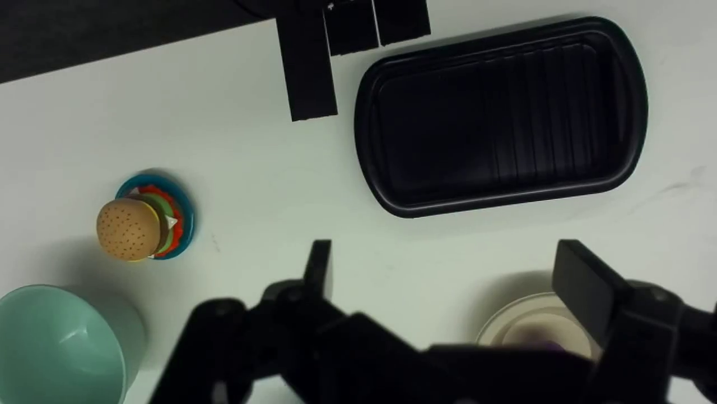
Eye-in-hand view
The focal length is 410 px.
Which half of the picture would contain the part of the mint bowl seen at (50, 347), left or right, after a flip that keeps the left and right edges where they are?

Left

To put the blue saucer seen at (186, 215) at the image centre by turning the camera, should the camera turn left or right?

Left

